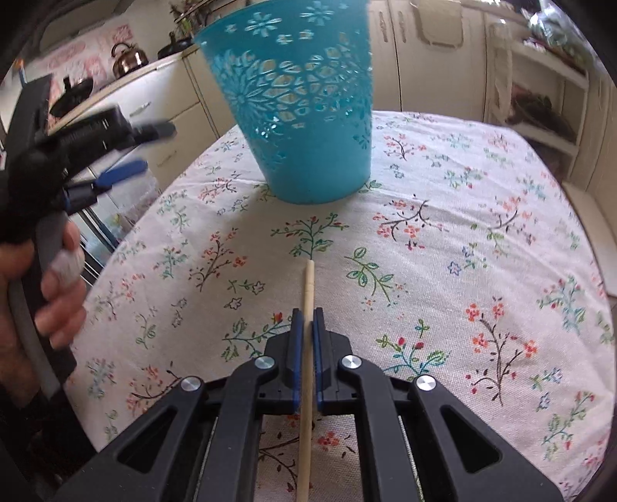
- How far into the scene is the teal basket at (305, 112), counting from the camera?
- 0.128 meters.
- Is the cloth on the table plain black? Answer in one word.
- No
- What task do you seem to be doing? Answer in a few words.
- Handling a thin wooden stick
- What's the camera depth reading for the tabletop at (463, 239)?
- 0.141 meters.
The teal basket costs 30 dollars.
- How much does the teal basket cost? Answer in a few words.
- 30 dollars
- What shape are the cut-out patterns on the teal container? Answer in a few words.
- Flower shapes
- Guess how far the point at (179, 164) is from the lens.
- 1.128 meters.
